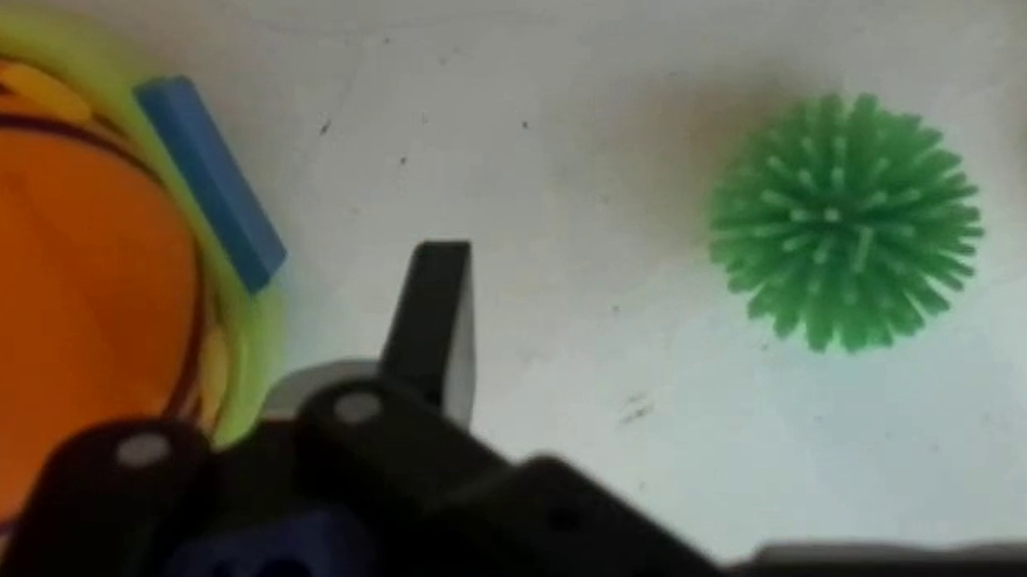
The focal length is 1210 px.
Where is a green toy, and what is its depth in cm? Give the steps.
Location: (843, 216)
Endpoints: (772, 123), (919, 327)
Span in the image = sqrt((919 - 772)**2 + (327 - 123)**2) = 251 px
Actual span ~ 3.7 cm
Depth = focal length * actual span / span in the image = 1210 * 3.7 / 251 = 17.8 cm
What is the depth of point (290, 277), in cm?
19.6
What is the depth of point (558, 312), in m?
0.199
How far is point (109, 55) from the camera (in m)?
0.170
